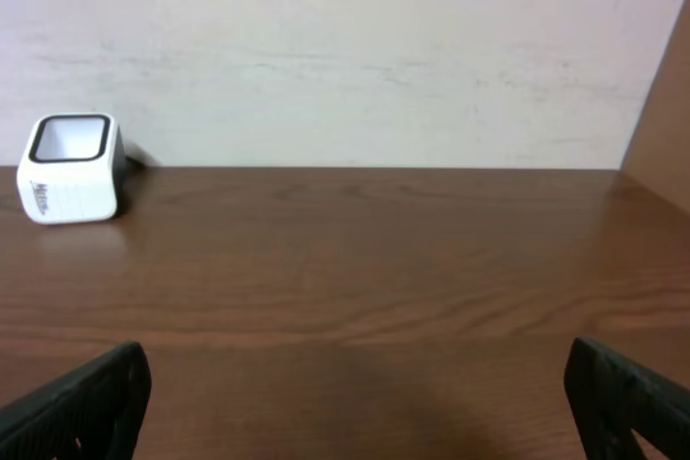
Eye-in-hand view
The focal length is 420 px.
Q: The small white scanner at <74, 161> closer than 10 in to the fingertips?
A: nope
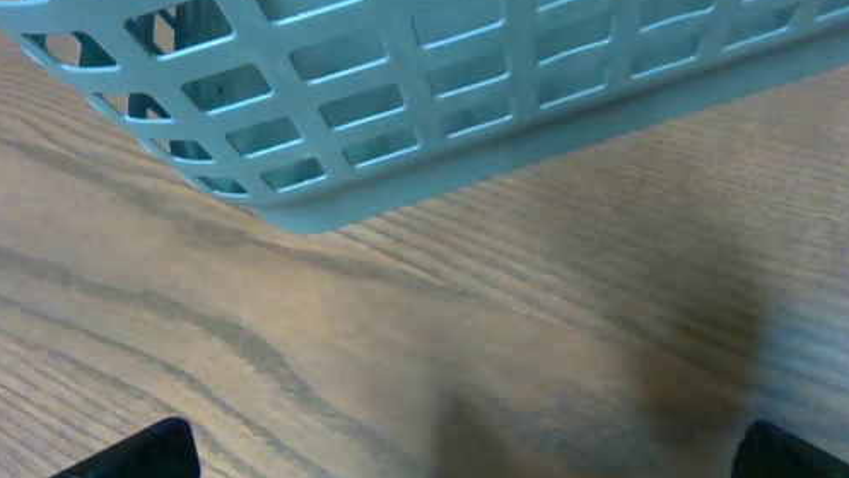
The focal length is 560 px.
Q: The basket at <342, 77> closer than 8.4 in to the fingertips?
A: yep
